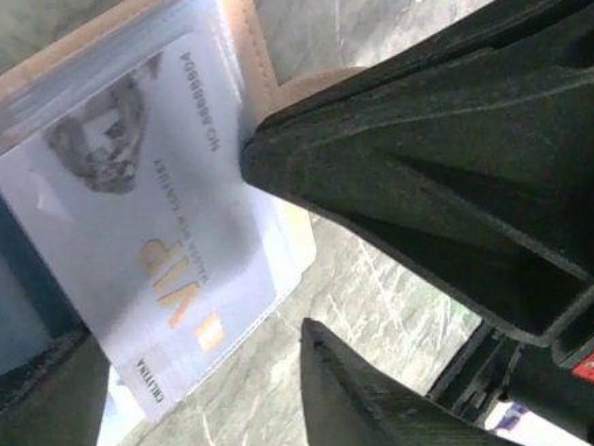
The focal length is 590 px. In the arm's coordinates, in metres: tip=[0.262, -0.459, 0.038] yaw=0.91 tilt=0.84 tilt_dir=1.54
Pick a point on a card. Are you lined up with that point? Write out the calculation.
Card: pixel (166, 246)
Where the gripper would land if lowered vertically: (182, 316)
Offset right in the image ≈ -0.005 m
Offset up in the image ≈ 0.021 m
Image right, in the arm's axes = (cos(yaw), sin(yaw)) = (cos(0.91), sin(0.91)) = (0.614, 0.790)
Image up, in the arm's axes = (-sin(yaw), cos(yaw)) = (-0.790, 0.614)
Move = offset right × image right + offset up × image up = -0.005 × (0.614, 0.790) + 0.021 × (-0.790, 0.614) = (-0.020, 0.009) m
Target = tip + move = (0.262, -0.459) + (-0.020, 0.009) = (0.242, -0.450) m
Distance to move = √((-0.020)² + 0.009²) = 0.022 m
Lined up (within 0.02 m)? 0.022 ≥ 0.02, so no
